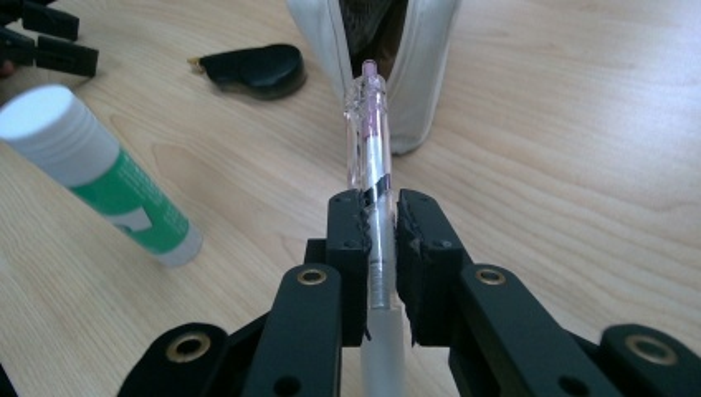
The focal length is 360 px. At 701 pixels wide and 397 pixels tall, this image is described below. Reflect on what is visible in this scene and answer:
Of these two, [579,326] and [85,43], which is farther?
[85,43]

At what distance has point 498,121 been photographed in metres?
0.22

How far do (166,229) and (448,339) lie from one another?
0.462 ft

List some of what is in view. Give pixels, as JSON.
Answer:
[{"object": "clear pen", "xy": [372, 139]}]

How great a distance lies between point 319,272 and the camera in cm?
7.2

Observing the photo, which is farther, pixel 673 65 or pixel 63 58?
pixel 63 58

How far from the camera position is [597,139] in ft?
0.66

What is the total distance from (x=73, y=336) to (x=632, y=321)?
0.823 feet

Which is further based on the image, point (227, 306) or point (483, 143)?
point (483, 143)

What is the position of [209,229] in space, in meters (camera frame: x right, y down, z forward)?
(-0.078, 0.017, 0.199)

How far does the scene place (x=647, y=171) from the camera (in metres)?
0.18

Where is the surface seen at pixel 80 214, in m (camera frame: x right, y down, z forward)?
(-0.165, 0.010, 0.219)

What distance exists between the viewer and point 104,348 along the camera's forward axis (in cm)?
16.8

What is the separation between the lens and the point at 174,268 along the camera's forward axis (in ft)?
0.61

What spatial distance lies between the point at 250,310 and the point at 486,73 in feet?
0.69

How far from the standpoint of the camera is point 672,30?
24.5cm

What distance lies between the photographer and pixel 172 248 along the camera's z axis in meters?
0.18

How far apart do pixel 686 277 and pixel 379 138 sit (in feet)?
0.48
